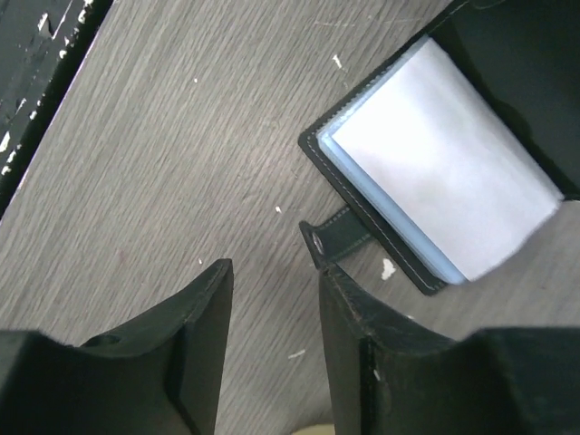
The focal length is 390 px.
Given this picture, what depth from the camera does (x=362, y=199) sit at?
0.627 ft

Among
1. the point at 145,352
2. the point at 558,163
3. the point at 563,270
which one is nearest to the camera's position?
the point at 145,352

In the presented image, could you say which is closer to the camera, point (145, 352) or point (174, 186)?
point (145, 352)

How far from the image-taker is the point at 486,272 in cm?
17.9

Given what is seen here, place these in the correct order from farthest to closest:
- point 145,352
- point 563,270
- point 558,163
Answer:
point 563,270
point 558,163
point 145,352

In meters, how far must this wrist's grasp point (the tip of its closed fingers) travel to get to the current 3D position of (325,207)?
0.061

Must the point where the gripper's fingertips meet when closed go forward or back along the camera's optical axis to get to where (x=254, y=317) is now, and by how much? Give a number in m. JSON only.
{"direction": "forward", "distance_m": 0.056}

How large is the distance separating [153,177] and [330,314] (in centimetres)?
13.1

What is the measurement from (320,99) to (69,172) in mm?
138

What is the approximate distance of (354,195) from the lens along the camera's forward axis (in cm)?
19.2

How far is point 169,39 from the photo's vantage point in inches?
7.78

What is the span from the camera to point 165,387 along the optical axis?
2.56 inches

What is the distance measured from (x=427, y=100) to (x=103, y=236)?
0.575 feet

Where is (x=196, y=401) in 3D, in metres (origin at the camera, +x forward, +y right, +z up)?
(0.088, -0.021, -0.042)

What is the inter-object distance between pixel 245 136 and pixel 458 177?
0.338ft

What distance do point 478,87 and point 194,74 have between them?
134 mm

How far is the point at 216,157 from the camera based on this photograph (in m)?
0.200

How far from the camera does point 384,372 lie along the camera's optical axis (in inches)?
2.25

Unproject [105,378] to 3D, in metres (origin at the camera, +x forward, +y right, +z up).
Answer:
(0.046, -0.022, -0.019)

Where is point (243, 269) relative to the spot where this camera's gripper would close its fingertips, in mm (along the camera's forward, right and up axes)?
(54, -18, -7)

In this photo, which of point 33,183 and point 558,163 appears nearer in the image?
point 558,163

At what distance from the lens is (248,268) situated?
0.203 meters

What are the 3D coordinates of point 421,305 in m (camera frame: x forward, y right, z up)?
(0.199, 0.067, -0.045)

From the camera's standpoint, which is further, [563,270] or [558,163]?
[563,270]

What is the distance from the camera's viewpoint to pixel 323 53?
19.4cm

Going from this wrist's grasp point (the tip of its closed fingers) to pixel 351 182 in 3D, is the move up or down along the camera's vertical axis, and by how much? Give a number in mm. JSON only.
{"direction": "up", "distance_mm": 37}

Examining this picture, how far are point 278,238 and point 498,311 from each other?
4.57 inches
